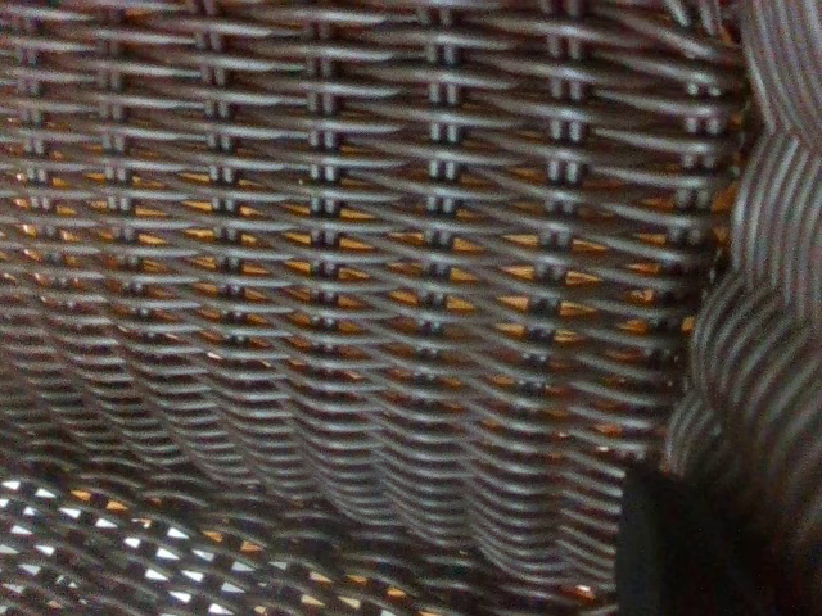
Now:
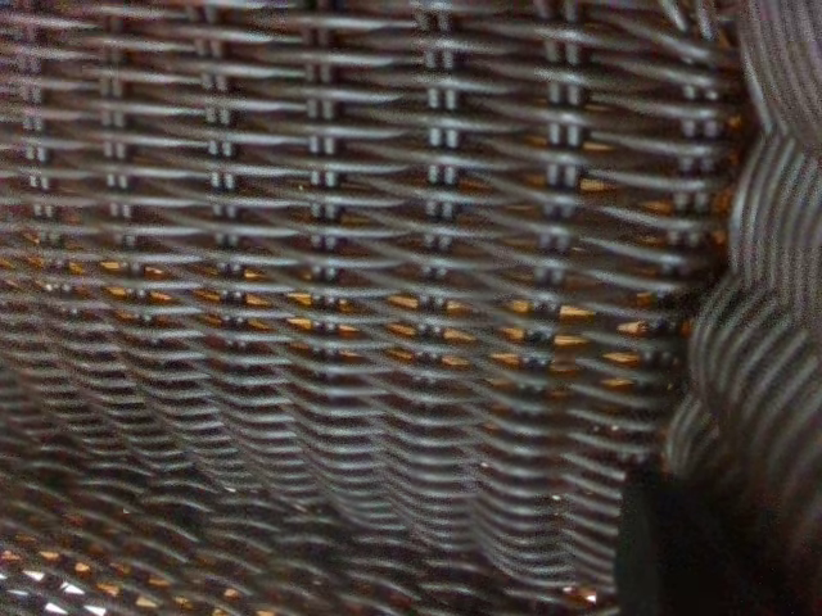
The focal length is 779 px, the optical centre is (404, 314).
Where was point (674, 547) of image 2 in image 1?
on the gripper
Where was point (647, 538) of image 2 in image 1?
on the gripper
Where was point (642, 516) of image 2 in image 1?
on the gripper
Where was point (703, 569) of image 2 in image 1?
on the gripper
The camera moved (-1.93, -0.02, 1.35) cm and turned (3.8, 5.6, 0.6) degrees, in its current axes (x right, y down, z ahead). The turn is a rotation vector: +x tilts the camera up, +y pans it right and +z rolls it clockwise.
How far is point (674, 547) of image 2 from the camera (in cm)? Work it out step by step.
In image 1: it moves with the camera, so can't triangulate
Depth by eye ≈ 9.8 cm
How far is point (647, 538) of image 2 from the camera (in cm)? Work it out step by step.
In image 1: it moves with the camera, so can't triangulate
Depth by eye ≈ 10.6 cm
